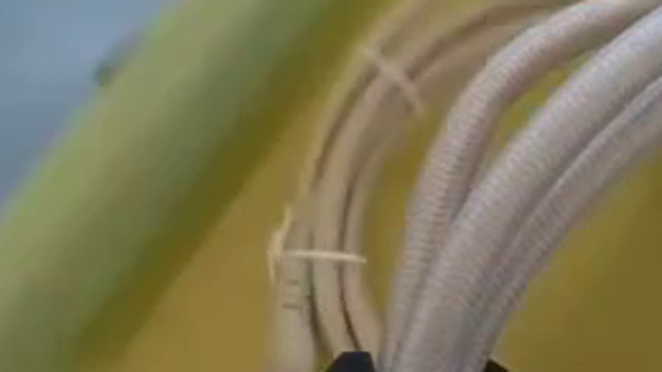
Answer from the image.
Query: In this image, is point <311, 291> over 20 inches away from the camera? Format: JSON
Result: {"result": false}
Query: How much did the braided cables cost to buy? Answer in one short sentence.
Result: The photo can't show what the cables cost.
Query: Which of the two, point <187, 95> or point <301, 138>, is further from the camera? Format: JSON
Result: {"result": "point <301, 138>"}
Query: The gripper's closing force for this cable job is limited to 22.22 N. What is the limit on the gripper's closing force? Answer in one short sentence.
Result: The gripper's closing force is limited to 22.22 N.
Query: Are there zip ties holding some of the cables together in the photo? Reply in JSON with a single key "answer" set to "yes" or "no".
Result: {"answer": "yes"}
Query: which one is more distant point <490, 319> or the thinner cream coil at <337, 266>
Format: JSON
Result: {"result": "thinner cream coil at <337, 266>"}
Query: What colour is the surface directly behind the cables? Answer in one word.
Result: Yellow
